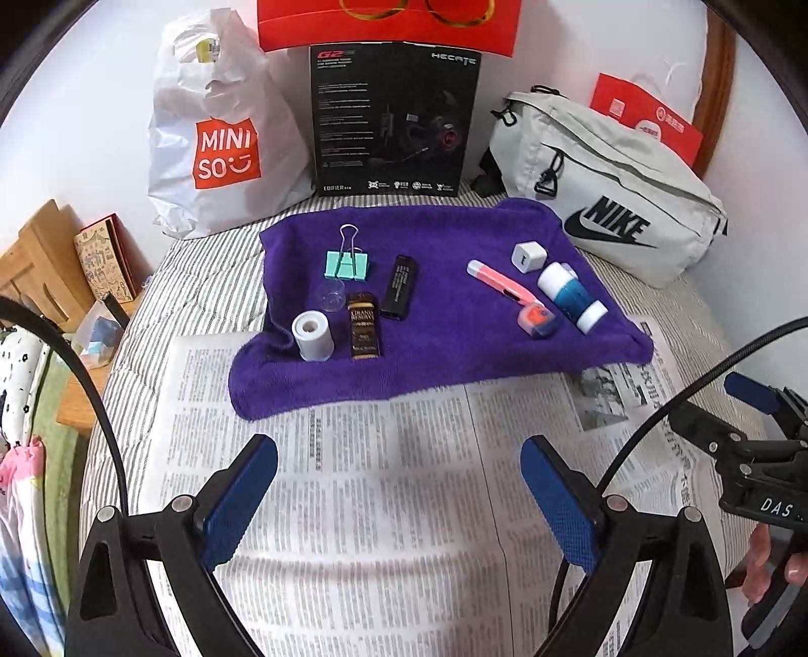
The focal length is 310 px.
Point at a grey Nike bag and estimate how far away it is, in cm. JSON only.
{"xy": [605, 187], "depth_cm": 29.3}
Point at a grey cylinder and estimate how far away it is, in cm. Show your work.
Location: (312, 335)
Edge pixels: (295, 341), (330, 332)
Span in the image = sqrt((330 - 295)^2 + (341 - 332)^2) = 36 px
Actual span ≈ 2.7 cm
Distance = focal length * actual span / span in the image = 310 * 2.7 / 36 = 23.2 cm
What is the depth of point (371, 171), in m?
0.384
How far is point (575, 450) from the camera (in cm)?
21.2
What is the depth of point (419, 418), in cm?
22.7
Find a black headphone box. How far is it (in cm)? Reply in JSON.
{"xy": [394, 122], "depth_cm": 32.2}
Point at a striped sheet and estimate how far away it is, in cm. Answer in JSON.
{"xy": [212, 283], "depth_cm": 30.2}
